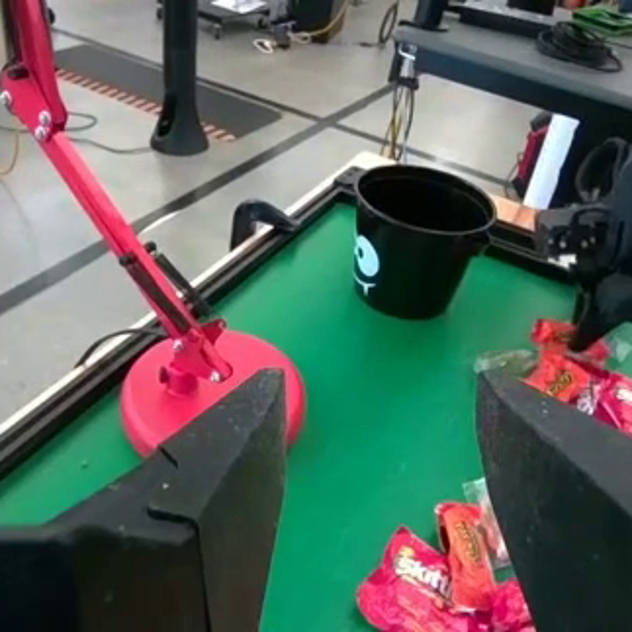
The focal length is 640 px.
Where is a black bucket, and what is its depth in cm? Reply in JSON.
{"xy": [396, 241], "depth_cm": 60.5}
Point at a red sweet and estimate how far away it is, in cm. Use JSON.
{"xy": [462, 541], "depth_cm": 43.5}
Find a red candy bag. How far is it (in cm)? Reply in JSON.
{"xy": [406, 589], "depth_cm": 41.1}
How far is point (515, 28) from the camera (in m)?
1.173
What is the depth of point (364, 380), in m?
0.583
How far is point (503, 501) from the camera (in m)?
0.093
